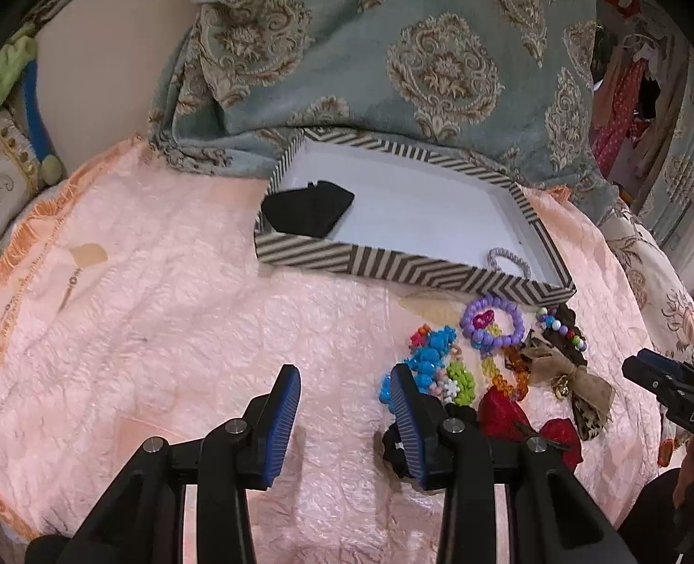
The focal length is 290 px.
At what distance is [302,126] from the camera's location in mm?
379

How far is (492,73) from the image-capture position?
0.34 m

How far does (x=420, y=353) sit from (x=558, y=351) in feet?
0.42

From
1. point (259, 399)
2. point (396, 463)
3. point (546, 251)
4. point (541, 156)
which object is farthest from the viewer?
point (541, 156)

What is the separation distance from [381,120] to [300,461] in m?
0.42

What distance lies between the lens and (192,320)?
0.18 metres

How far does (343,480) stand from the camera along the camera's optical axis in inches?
5.25

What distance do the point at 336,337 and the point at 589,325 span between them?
30.8cm

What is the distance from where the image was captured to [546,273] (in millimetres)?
287

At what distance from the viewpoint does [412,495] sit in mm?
129

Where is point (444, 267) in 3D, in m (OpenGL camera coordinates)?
(0.079, 0.013, -0.223)

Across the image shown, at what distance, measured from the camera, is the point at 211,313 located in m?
0.19

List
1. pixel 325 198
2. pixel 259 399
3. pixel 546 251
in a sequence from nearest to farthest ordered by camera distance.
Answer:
pixel 259 399 < pixel 325 198 < pixel 546 251

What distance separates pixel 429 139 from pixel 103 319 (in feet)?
1.57

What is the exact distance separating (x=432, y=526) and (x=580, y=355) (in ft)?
0.70

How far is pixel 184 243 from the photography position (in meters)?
0.24

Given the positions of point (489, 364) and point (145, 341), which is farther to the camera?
point (489, 364)

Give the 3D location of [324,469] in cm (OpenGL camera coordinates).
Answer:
(-1.3, -10.6, -13.6)

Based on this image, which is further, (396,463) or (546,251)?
(546,251)

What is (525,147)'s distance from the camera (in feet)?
1.36

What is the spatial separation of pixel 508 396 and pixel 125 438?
0.26m

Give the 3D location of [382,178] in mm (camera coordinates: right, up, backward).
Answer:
(46, 135, -352)
